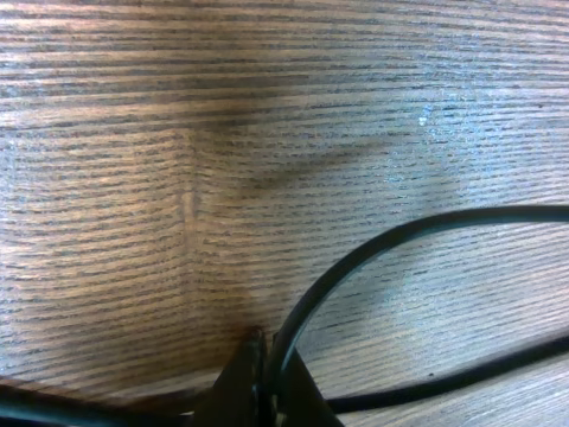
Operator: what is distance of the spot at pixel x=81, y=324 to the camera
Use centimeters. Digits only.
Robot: 7.8
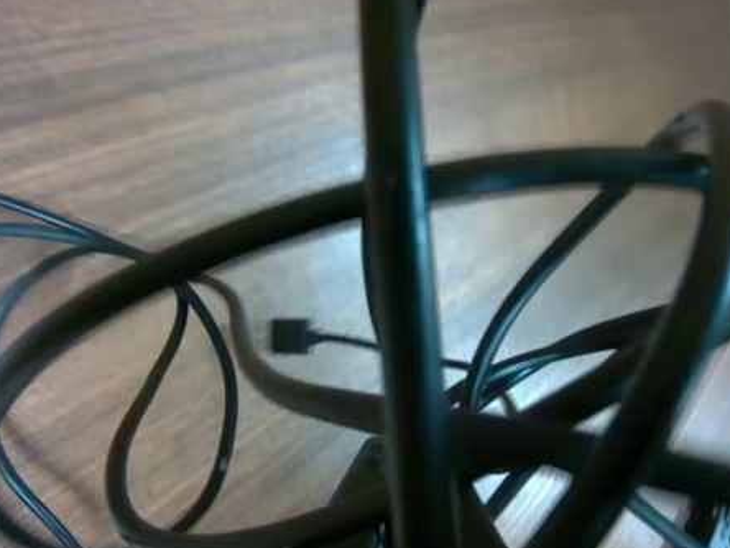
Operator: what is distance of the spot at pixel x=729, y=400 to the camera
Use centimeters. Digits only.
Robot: 58.4
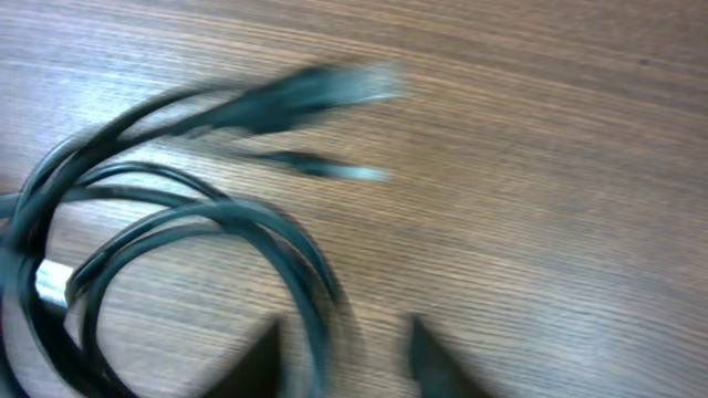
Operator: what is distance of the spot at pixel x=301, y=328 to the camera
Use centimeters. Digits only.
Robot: 18.6
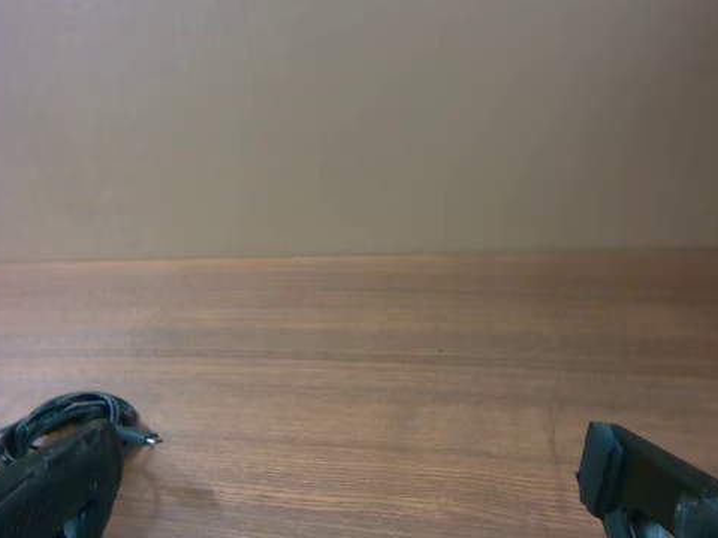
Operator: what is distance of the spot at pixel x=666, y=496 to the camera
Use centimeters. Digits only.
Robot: 7.3
